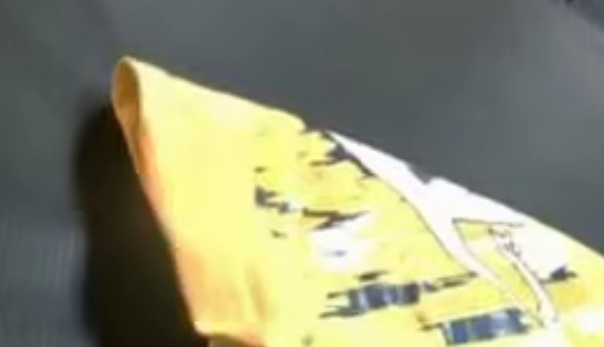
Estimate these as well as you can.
how far away is point (426, 288) from the camera in this shot

28.0cm

distance camera point (433, 45)

47.4cm

Which object lies further away from the lens, point (105, 128) or point (366, 176)?

point (366, 176)

